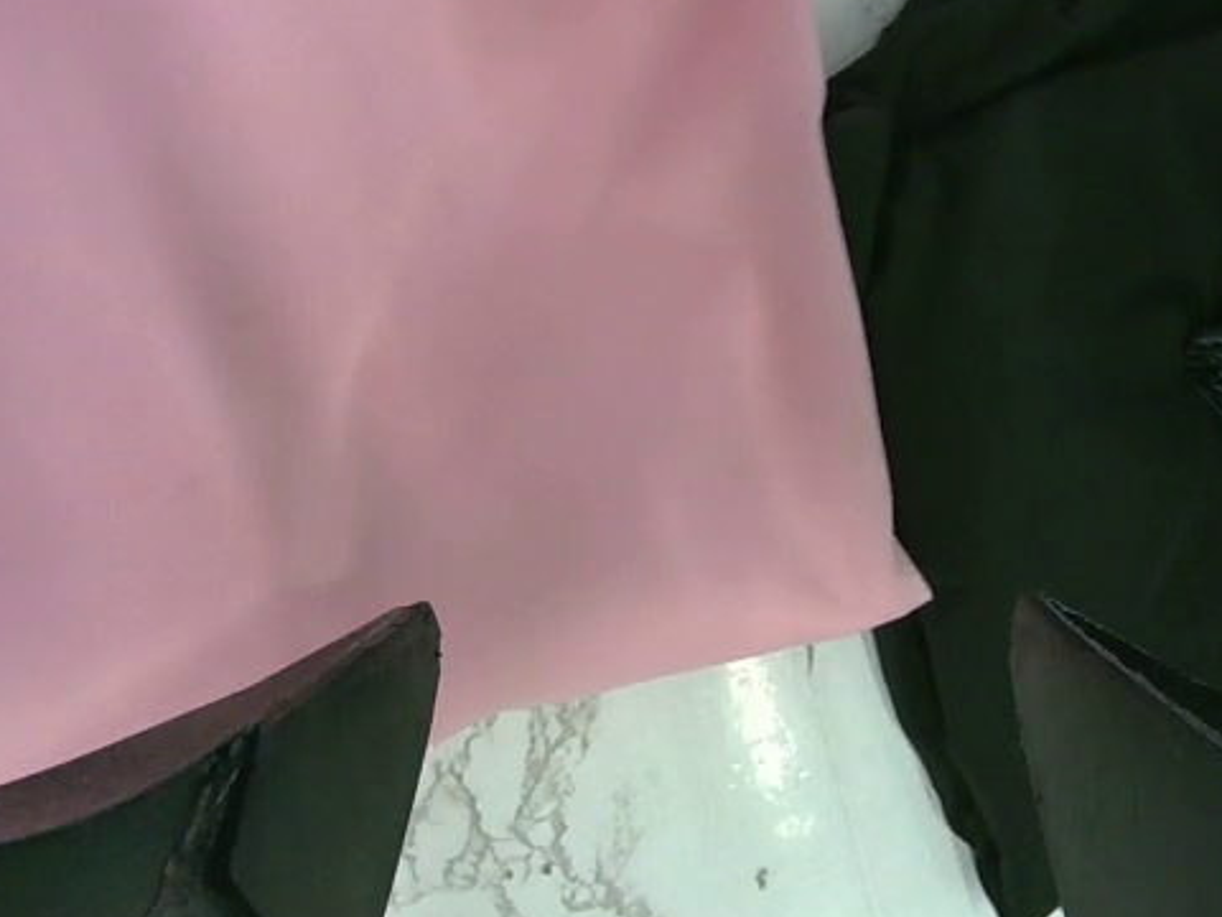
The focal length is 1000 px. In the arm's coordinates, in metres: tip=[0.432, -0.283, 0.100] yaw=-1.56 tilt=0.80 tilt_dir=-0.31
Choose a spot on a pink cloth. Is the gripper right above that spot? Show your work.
Pink cloth: pixel (375, 245)
Spot straight below the gripper: (611, 538)
Error right in the image ≈ -0.048 m
Error up in the image ≈ 0.065 m
Image right, in the arm's axes = (cos(yaw), sin(yaw)) = (cos(-1.56), sin(-1.56)) = (0.011, -1.000)
Image up, in the arm's axes = (-sin(yaw), cos(yaw)) = (1.000, 0.011)
Move = error right * image right + error up * image up = -0.048 * (0.011, -1.000) + 0.065 * (1.000, 0.011) = (0.064, 0.049) m
Target = tip + move = (0.432, -0.283) + (0.064, 0.049) = (0.496, -0.234) m
Distance to move = sqrt(0.064^2 + 0.049^2) = 0.081 m
Lined up (within 0.02 m)? 0.081 >= 0.02, so no
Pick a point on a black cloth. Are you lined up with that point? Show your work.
Black cloth: pixel (1151, 115)
Spot straight below the gripper: (611, 538)
Error right in the image ≈ 0.127 m
Error up in the image ≈ 0.098 m
Image right, in the arm's axes = (cos(yaw), sin(yaw)) = (cos(-1.56), sin(-1.56)) = (0.011, -1.000)
Image up, in the arm's axes = (-sin(yaw), cos(yaw)) = (1.000, 0.011)
Move = error right * image right + error up * image up = 0.127 * (0.011, -1.000) + 0.098 * (1.000, 0.011) = (0.099, -0.126) m
Target = tip + move = (0.432, -0.283) + (0.099, -0.126) = (0.531, -0.409) m
Distance to move = sqrt(0.099^2 + (-0.126)^2) = 0.160 m
Lined up (within 0.02 m)? 0.160 >= 0.02, so no
